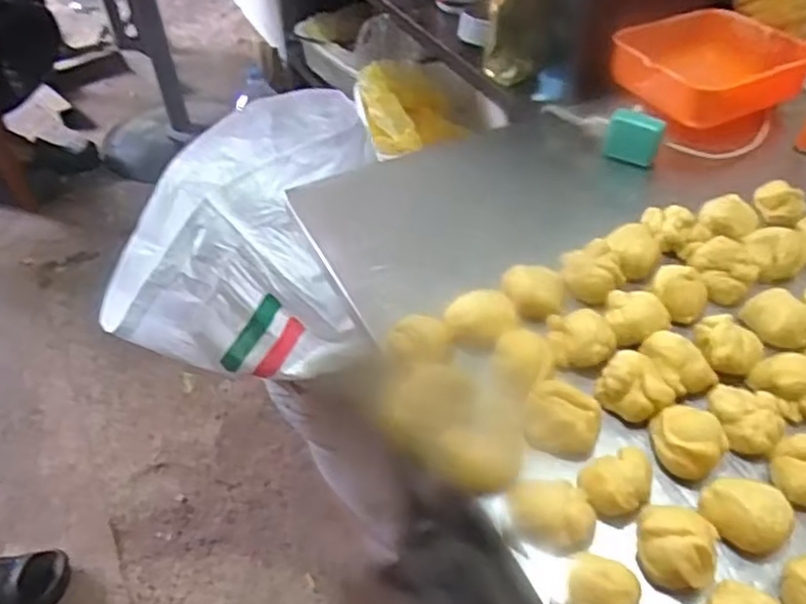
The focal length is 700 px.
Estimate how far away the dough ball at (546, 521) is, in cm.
39.2
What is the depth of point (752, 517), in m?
0.38
